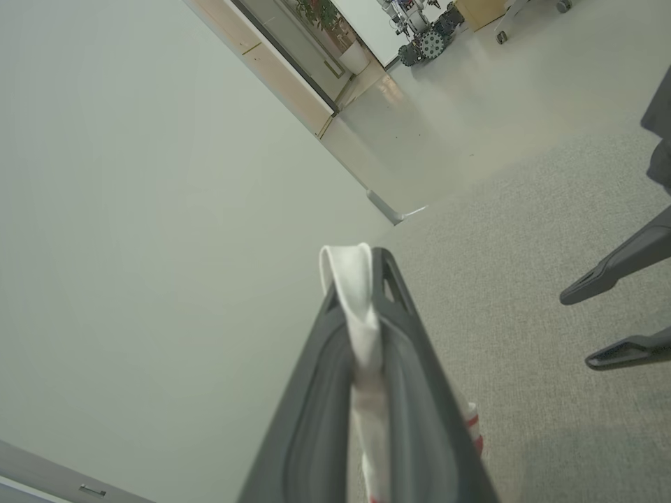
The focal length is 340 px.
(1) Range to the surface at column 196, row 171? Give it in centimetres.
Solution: I'd estimate 80.0 cm.
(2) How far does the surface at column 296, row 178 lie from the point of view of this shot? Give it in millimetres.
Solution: It's about 1010 mm away.
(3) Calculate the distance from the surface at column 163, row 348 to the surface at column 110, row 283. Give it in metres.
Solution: Close to 0.146 m.
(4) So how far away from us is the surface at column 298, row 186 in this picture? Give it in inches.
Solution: About 39.4 in from the camera.
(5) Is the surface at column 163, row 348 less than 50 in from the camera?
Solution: Yes
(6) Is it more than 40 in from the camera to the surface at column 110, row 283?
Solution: No
